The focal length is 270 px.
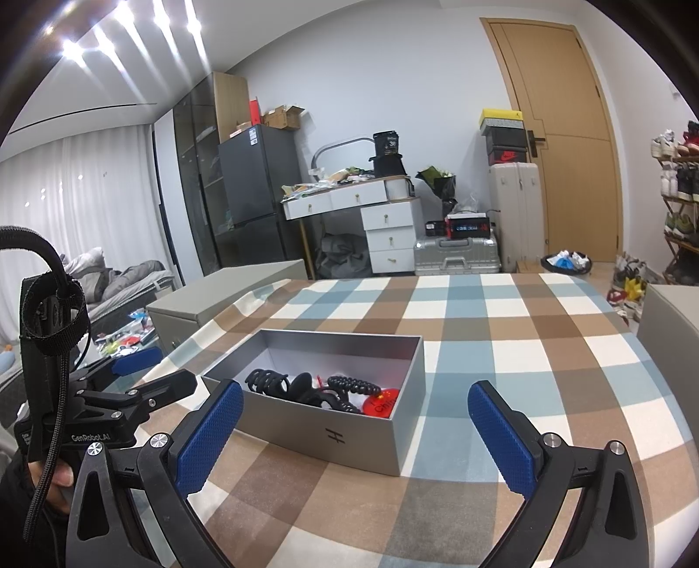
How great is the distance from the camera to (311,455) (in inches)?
7.57

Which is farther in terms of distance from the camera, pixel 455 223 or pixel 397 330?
pixel 455 223

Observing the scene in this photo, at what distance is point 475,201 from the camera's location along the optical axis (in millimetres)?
1485

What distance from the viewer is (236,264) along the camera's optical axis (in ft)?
7.984

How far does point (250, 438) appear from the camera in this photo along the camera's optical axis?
8.67 inches

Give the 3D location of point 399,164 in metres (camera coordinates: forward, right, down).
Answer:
(1.592, 0.278, -0.917)

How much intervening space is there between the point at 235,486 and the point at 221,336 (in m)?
0.342

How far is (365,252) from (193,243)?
1965 millimetres

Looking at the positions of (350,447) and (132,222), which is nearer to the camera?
(350,447)

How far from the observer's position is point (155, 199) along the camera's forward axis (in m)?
2.462

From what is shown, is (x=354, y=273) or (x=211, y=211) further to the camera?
(x=211, y=211)

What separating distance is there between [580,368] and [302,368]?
1.015 feet

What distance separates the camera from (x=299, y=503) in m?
0.152

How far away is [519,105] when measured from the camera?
132.4 cm

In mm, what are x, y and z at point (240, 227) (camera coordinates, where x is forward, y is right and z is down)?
(2122, -1010, -664)

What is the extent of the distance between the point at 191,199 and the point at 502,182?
284.2 centimetres

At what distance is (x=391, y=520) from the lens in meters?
0.131

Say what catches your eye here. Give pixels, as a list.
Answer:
- dark coiled band (354,387)
